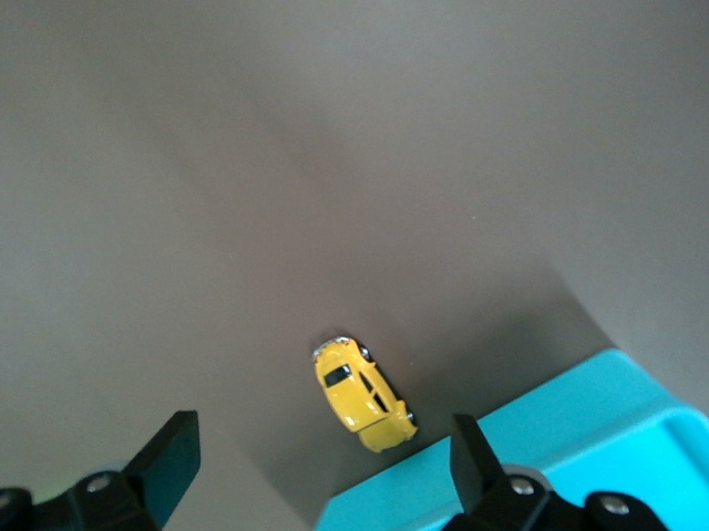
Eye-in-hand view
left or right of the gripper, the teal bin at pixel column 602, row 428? right
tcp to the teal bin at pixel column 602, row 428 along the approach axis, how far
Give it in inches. 3.1
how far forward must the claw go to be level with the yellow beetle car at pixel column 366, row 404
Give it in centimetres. 17.5
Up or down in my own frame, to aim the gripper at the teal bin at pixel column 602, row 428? down
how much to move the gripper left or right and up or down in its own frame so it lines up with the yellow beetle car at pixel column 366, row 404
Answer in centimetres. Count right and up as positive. (+2.0, -7.2)
